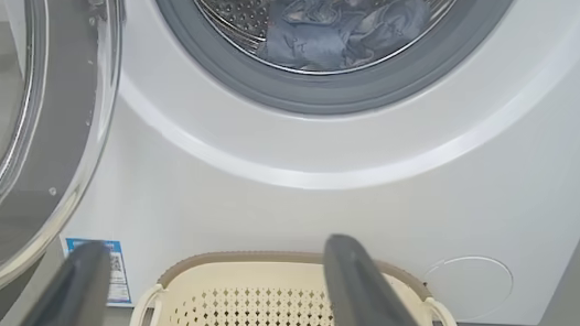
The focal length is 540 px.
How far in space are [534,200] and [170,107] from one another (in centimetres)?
36.8

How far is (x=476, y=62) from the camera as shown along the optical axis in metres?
0.493

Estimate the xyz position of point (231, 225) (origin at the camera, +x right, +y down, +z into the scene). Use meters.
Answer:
(-0.062, 0.067, 0.570)

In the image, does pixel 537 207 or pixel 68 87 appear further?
pixel 537 207

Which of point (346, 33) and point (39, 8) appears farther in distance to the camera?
point (346, 33)

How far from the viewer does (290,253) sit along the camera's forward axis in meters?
0.579

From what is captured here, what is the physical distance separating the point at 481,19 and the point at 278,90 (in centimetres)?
18.5

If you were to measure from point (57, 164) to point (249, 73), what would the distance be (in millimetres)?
224

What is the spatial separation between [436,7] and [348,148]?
0.157 m

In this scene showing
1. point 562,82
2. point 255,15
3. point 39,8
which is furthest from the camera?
point 255,15

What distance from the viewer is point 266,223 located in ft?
1.863

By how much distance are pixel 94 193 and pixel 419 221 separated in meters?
0.338

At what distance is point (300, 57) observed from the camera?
23.17 inches

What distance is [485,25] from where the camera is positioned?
1.551 feet

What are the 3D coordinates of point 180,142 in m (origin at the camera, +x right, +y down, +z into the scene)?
(-0.106, -0.020, 0.516)

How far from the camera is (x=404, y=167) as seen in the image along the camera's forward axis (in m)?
0.541

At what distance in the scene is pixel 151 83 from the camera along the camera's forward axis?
1.622 feet

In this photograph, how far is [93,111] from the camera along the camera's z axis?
1.048ft

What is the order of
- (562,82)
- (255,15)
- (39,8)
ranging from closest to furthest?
(39,8), (562,82), (255,15)

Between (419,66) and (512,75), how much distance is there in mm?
83

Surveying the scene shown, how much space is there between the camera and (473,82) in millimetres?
503

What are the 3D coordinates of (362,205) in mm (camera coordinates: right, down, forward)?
(73, 43, 556)

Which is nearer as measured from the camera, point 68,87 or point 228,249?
point 68,87
